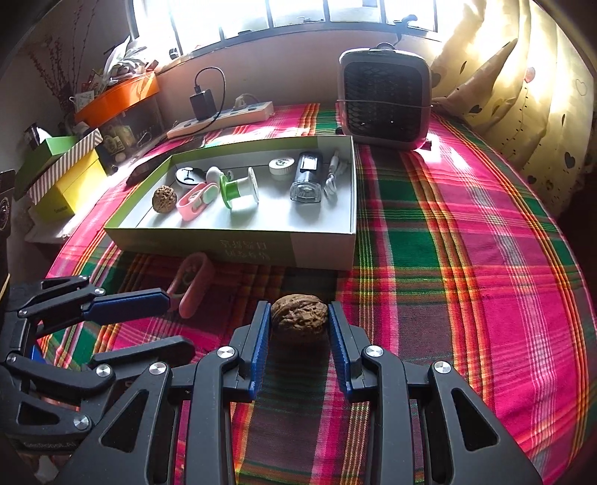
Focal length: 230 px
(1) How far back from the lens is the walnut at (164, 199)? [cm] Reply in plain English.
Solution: The z-distance from the camera to the walnut at (164, 199) is 21.4 cm.
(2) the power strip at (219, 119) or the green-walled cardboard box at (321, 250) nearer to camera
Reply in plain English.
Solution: Of the power strip at (219, 119) and the green-walled cardboard box at (321, 250), the one in front from the camera's view is the green-walled cardboard box.
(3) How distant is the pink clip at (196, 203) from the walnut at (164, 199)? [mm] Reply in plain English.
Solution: The Euclidean distance from the walnut at (164, 199) to the pink clip at (196, 203) measures 44 mm.
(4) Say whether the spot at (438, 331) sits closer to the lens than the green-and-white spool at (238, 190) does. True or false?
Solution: true
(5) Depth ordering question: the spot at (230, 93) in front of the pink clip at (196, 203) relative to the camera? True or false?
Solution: false
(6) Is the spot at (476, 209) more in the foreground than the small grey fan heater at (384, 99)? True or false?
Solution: true
